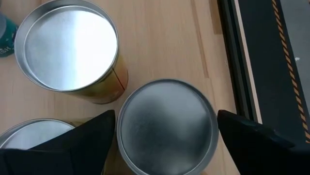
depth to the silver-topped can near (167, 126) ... 9.2 cm
